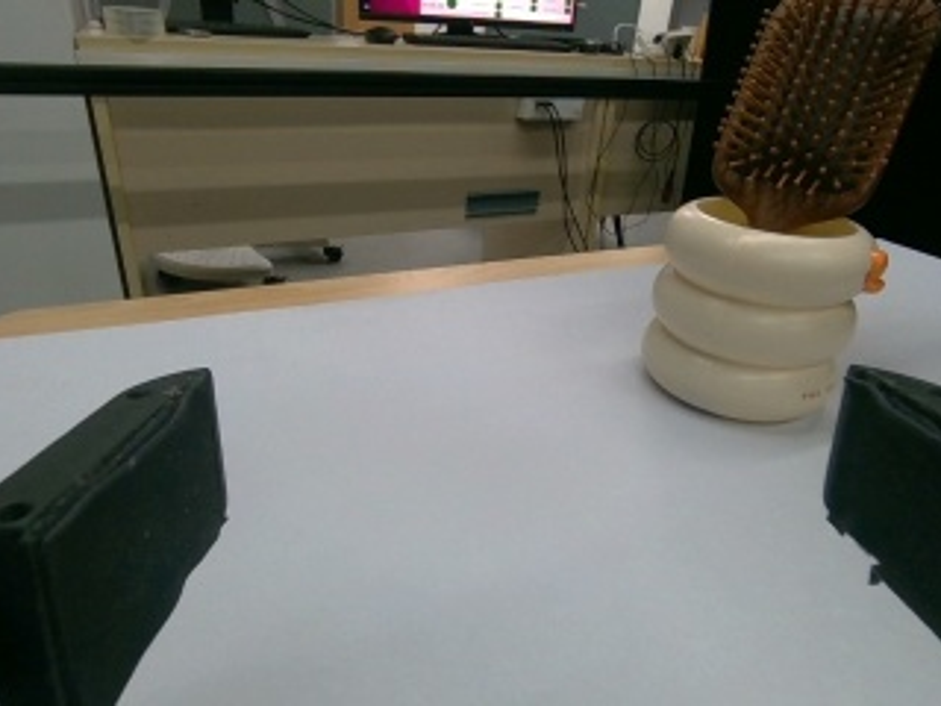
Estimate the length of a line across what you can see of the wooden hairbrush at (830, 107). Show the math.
Actual size: about 8.2 cm
Opposite edges: (745, 71), (896, 136)
Apparent size = sqrt((896 - 745)^2 + (136 - 71)^2) = 164 px
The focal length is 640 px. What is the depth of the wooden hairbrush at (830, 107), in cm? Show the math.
Depth = focal length * actual size / apparent size = 640 * 8.2 / 164 = 32.0 cm
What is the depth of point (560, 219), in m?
1.756
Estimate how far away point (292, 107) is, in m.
1.355
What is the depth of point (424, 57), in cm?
137.8
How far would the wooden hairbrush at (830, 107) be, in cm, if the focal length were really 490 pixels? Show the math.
Depth = focal length * actual size / apparent size = 490 * 8.2 / 164 = 24.5 cm
